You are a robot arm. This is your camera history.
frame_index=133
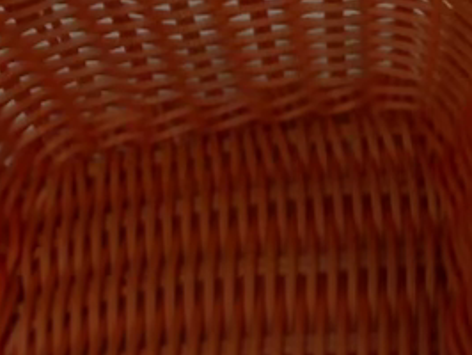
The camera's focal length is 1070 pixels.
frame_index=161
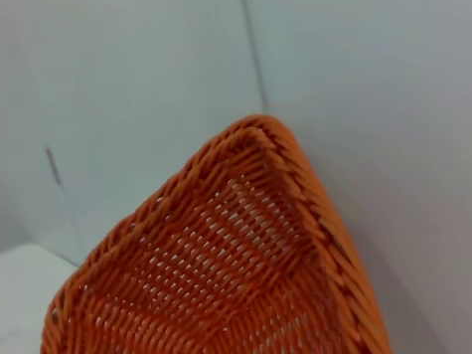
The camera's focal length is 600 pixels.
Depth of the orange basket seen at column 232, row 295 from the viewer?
The range from the camera to the orange basket seen at column 232, row 295 is 44.8 centimetres.

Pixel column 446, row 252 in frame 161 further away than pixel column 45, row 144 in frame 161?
no

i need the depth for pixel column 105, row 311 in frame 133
Measured from the camera, pixel column 105, row 311 in frame 133 is 34.6 centimetres away.

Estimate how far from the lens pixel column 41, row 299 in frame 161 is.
The distance between the lens and pixel column 41, row 299 in frame 161 is 74.3 centimetres.

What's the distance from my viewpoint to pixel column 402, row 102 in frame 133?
Pixel column 402, row 102 in frame 133 has a depth from the camera of 35.5 centimetres.

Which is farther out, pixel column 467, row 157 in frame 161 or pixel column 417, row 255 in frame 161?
Checking pixel column 467, row 157 in frame 161 against pixel column 417, row 255 in frame 161, the farther from the camera turns out to be pixel column 417, row 255 in frame 161.

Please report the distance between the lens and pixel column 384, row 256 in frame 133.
The distance from the camera to pixel column 384, row 256 in frame 133 is 33.0 centimetres.

